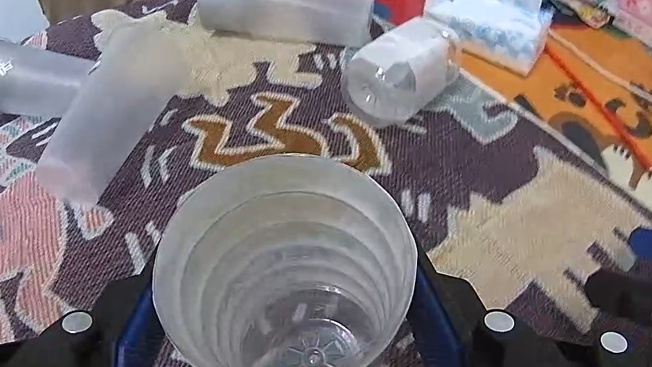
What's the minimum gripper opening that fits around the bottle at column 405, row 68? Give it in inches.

Approximately 2.8 in

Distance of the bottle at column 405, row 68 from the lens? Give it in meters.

Approximately 0.315 m

